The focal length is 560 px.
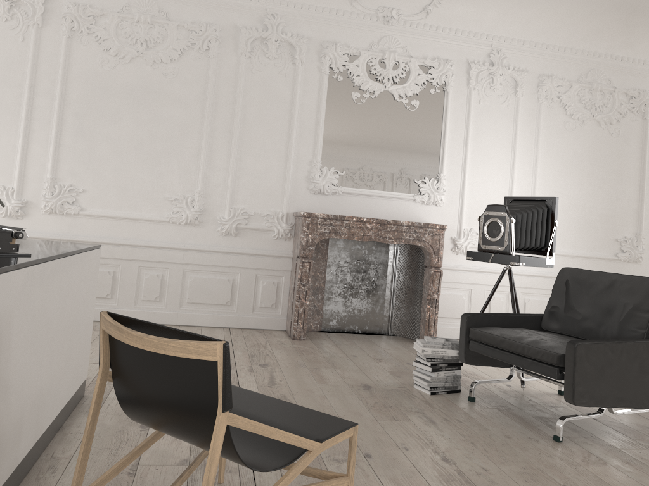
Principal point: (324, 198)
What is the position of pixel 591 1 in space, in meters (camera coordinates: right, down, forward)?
(2.91, -2.15, 6.12)

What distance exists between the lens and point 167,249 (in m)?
5.61

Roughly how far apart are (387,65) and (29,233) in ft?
13.2

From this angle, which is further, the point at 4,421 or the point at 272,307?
the point at 272,307

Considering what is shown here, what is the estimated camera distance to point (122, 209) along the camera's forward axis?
18.3 feet

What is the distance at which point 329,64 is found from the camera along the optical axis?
19.7 feet

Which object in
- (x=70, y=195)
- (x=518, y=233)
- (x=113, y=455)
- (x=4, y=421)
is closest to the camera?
(x=4, y=421)

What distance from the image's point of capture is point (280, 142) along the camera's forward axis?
5902mm

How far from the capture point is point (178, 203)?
5665 millimetres

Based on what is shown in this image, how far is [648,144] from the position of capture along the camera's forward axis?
22.2ft

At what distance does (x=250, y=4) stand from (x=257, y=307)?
3.17m

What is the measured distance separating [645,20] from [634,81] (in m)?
0.72

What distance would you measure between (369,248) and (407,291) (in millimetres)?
613

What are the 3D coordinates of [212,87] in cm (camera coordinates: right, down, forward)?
(-115, -114, 576)

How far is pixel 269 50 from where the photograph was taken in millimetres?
5887

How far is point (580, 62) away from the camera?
261 inches

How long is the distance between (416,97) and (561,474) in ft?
14.1

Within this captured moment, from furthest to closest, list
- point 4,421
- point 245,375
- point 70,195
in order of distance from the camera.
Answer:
point 70,195, point 245,375, point 4,421

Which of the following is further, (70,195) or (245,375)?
(70,195)

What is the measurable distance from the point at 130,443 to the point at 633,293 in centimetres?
317

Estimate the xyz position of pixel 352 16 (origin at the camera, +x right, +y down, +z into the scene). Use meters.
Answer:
(0.31, -1.98, 6.08)

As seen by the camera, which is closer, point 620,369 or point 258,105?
point 620,369

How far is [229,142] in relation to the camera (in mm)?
5794
